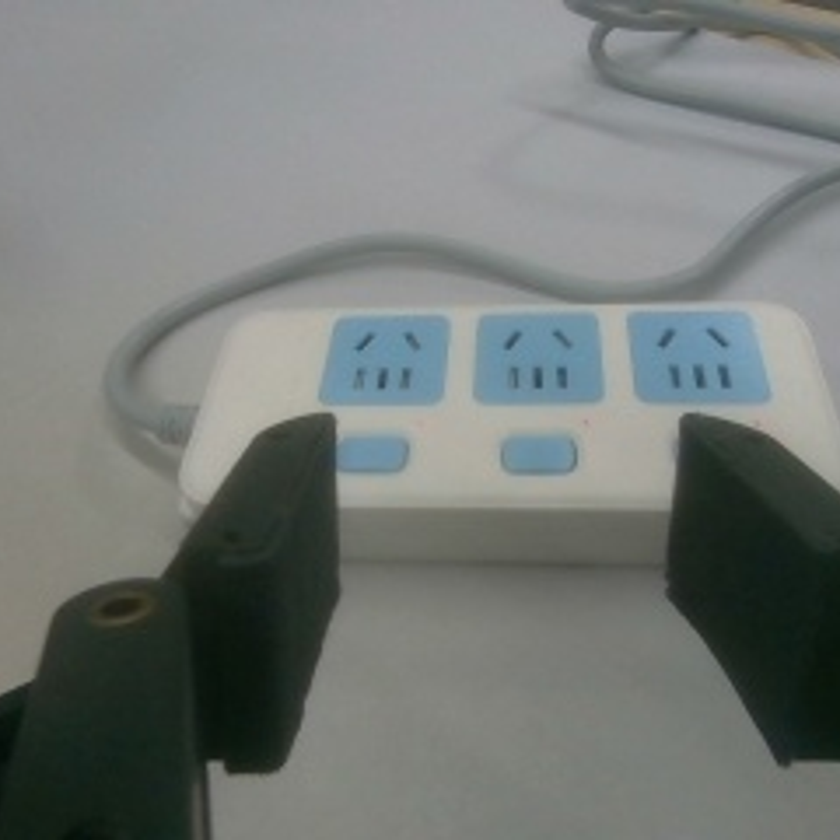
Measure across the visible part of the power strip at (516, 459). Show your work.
True span ≈ 7.1 cm
Edge pixels: (516, 309), (516, 558)
Span in the image = 558 − 309 = 249 px
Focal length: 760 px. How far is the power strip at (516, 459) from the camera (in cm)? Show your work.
Distance from the camera = focal length × true span / span in the image = 760 × 7.1 / 249 = 21.7 cm
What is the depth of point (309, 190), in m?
0.32
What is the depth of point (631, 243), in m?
0.28
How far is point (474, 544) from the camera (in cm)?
19.4
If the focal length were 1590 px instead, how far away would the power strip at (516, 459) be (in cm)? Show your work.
Distance from the camera = focal length × true span / span in the image = 1590 × 7.1 / 249 = 45.3 cm
